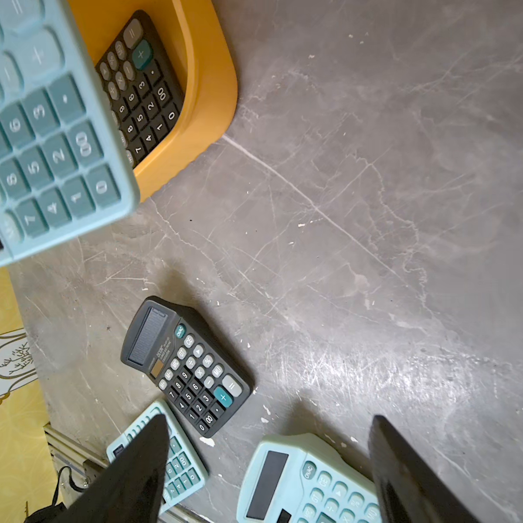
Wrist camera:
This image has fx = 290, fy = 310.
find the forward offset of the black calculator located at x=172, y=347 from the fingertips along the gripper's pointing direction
19.7 cm
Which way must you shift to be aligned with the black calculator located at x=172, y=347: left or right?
left
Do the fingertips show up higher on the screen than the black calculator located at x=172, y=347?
no
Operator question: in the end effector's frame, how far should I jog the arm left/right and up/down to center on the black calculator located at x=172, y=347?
left by 10.6 cm / down by 14.3 cm
